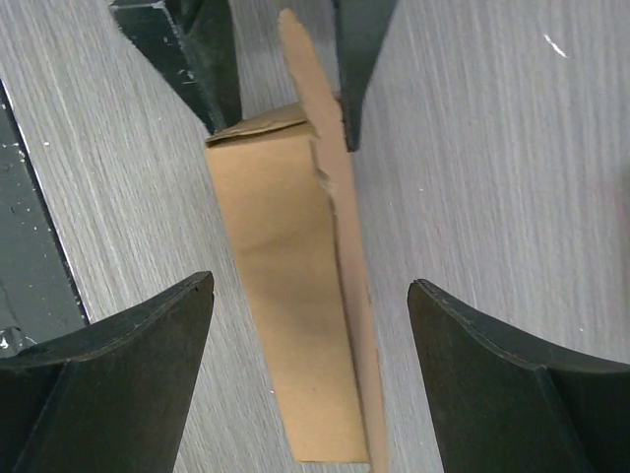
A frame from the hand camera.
### Compare the spot at <484, 453> with the spot at <603, 94>: which one is closer to the camera?
the spot at <484, 453>

### Compare the spot at <311, 243> with the spot at <486, 266>: which one is closer to the camera?
the spot at <311, 243>

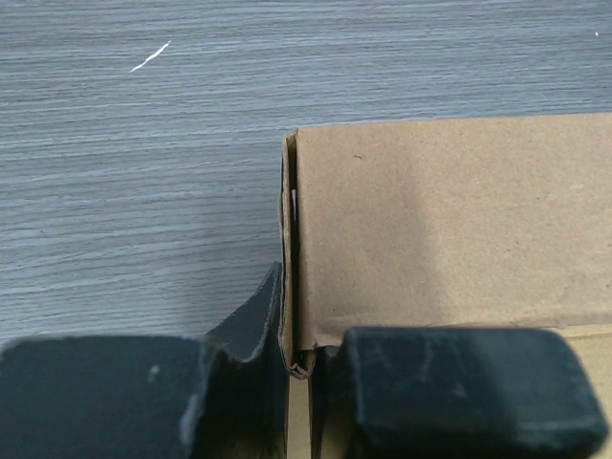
### Compare the spot at <131, 298> with the spot at <193, 16>: which one is closer to the camera?
the spot at <131, 298>

### Compare the spot at <346, 248> with the spot at <205, 90>: which one is closer to the camera?
the spot at <346, 248>

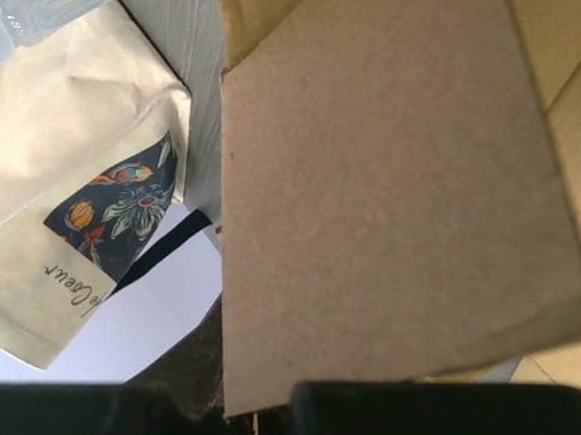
### Compare the spot at <10, 62> with the spot at <462, 131>: which one is closer to the camera?
the spot at <462, 131>

### Compare the spot at <30, 148> with the spot at <184, 142>: which one is closer to the camera?
the spot at <30, 148>

